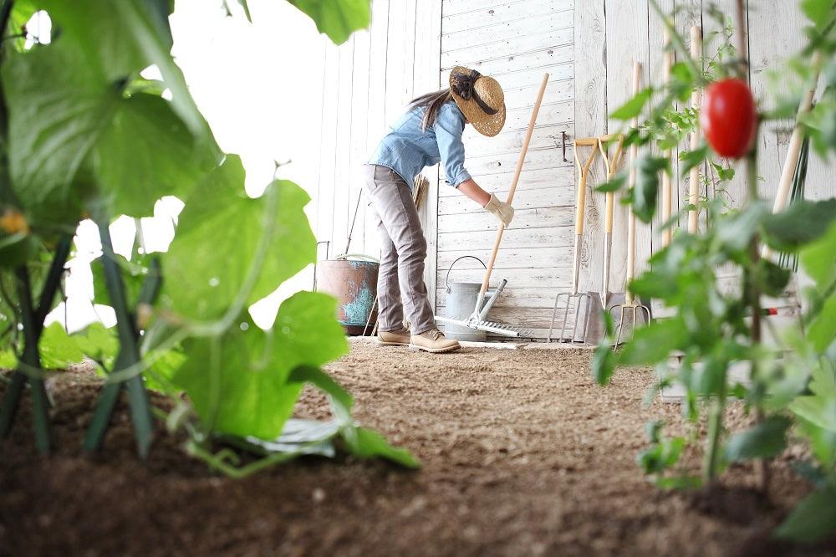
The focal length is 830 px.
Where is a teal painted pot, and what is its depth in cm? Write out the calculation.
Location: (351, 291)
Endpoints: (337, 259), (369, 333)
Size in pixels = √((369 - 337)² + (333 - 259)²) = 81 px
Actual size ≈ 46.4 cm
Distance from the camera = focal length × actual size / size in pixels = 830 × 46.4 / 81 = 475.5 cm
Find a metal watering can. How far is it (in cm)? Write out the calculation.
Location: (466, 304)
Endpoints: (462, 339), (473, 256)
Size in pixels = √((473 - 462)² + (339 - 256)²) = 84 px
Actual size ≈ 46.8 cm
Distance from the camera = focal length × actual size / size in pixels = 830 × 46.8 / 84 = 462.4 cm
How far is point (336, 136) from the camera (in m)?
5.514
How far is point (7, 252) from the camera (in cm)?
169.8
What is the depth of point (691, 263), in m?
1.639
